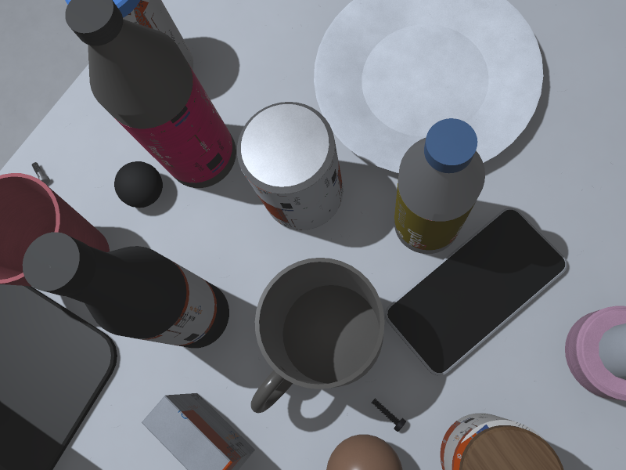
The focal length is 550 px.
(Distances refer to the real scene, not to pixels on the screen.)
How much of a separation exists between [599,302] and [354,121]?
0.864 ft

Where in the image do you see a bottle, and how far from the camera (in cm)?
[438,186], 35.3 cm

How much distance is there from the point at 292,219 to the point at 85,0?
8.77 inches

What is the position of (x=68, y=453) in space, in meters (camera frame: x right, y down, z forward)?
(-0.212, 0.189, 0.480)

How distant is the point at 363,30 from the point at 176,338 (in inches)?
13.35

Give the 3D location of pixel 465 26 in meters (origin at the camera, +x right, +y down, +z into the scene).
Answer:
(0.147, -0.200, 0.533)

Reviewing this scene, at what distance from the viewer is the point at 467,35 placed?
1.747 feet

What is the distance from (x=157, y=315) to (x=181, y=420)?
0.096m

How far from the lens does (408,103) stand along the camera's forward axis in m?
0.523

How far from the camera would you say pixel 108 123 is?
559 millimetres

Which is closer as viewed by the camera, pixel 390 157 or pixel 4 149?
pixel 390 157

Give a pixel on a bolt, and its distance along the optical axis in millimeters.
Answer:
(390, 415), 451 millimeters

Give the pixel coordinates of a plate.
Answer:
(426,74)

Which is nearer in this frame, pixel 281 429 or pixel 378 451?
pixel 378 451

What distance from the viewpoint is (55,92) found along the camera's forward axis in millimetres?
1353

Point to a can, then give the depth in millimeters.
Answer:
[292, 164], 406 millimeters

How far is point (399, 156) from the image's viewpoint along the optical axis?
19.67 inches

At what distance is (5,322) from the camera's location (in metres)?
0.507

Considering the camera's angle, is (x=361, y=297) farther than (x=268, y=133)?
Yes

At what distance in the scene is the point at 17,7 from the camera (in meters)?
1.431

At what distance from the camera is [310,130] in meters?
0.411
